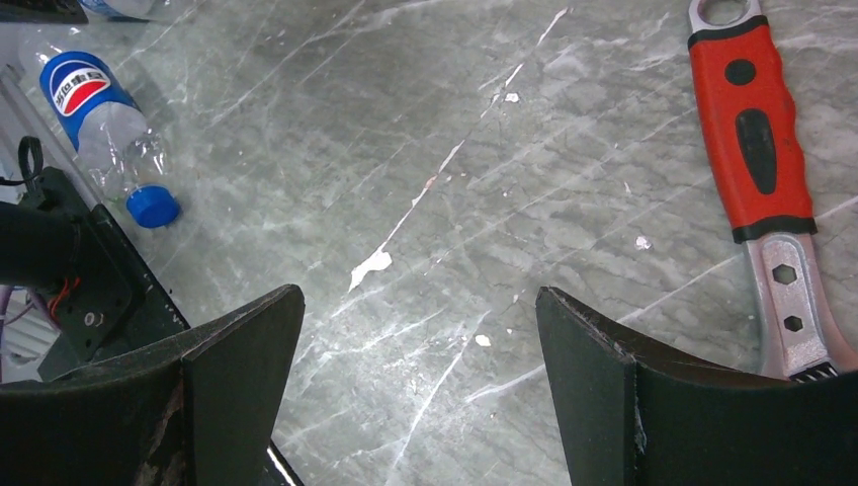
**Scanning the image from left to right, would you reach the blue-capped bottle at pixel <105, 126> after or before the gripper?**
before

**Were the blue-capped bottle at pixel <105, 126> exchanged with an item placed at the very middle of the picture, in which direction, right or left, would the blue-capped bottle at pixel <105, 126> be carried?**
right

